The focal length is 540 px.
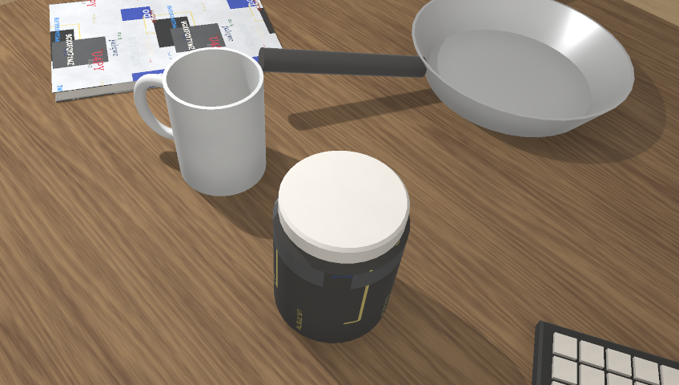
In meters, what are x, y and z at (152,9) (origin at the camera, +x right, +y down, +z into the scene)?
(-0.218, -0.213, 0.626)

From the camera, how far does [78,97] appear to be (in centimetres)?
53.5

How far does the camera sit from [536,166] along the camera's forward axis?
0.53m

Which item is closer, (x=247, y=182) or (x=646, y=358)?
(x=646, y=358)

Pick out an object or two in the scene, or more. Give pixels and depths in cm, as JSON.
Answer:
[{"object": "mug", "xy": [212, 134], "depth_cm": 41.4}, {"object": "pan", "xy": [496, 63], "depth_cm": 62.7}, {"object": "jar", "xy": [338, 244], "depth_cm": 30.4}]

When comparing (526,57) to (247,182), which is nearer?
(247,182)

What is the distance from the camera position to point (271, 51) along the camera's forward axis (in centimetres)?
48.9

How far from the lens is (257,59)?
1.905 ft

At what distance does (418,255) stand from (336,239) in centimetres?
15.9

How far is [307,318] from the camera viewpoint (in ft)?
1.19

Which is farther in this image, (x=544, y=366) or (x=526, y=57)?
(x=526, y=57)

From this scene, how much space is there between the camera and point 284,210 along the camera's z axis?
1.038 ft

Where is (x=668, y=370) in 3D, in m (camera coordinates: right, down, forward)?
(0.233, 0.126, 0.381)

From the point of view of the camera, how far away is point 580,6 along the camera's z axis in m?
0.74

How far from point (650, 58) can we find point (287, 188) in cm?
56.5

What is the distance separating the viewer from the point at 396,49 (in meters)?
0.64

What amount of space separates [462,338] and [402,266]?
7.4 centimetres

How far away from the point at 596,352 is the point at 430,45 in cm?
38.4
